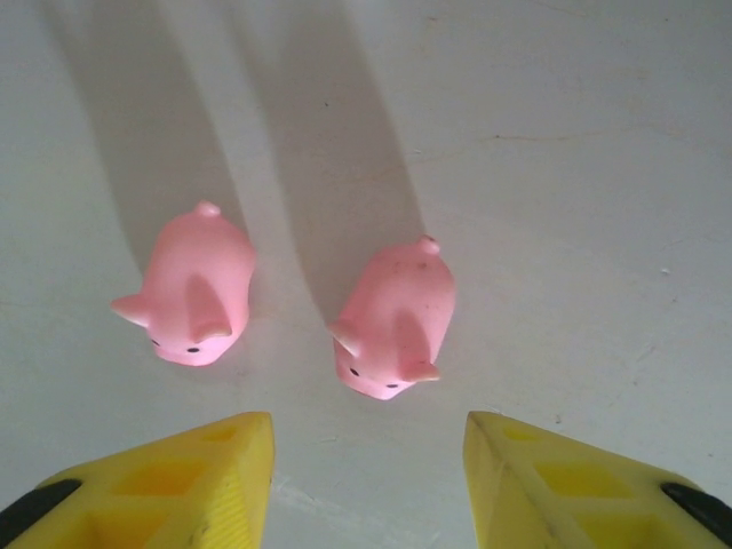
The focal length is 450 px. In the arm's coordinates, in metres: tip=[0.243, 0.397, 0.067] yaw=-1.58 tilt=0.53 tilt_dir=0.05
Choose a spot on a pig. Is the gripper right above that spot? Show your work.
Pig: at (395, 315)
Where the gripper would land: (373, 401)
Offset right in the picture ≈ 0.006 m
Offset up in the picture ≈ 0.025 m
Picture right, in the arm's axes = (cos(yaw), sin(yaw)) = (cos(-1.58), sin(-1.58)) = (-0.009, -1.000)
Picture up, in the arm's axes = (-sin(yaw), cos(yaw)) = (1.000, -0.009)
Move = offset right × picture right + offset up × picture up = 0.006 × (-0.009, -1.000) + 0.025 × (1.000, -0.009) = (0.025, -0.006) m
Target = tip + move = (0.243, 0.397) + (0.025, -0.006) = (0.268, 0.391) m
Distance to move = √(0.025² + (-0.006)²) = 0.026 m
Lined up (within 0.02 m)? 0.026 ≥ 0.02, so no
